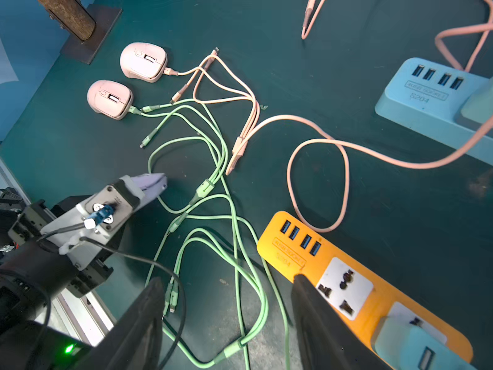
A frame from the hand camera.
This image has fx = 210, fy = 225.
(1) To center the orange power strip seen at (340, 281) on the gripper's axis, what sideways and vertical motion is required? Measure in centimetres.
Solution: 10.3 centimetres right; 7.3 centimetres down
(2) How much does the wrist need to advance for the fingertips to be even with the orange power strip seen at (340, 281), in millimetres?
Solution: 63 millimetres
